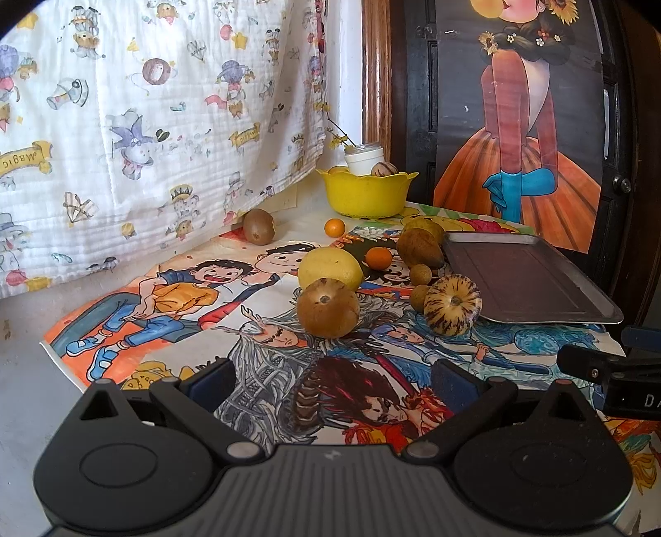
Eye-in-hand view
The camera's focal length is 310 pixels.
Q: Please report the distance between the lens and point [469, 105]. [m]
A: Around 0.763m
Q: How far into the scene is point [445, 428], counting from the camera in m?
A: Around 0.065m
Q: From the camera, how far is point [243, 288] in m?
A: Around 0.327m
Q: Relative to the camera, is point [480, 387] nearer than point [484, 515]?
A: Nope
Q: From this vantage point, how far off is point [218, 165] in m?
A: Around 0.355m
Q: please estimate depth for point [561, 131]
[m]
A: Around 0.672m
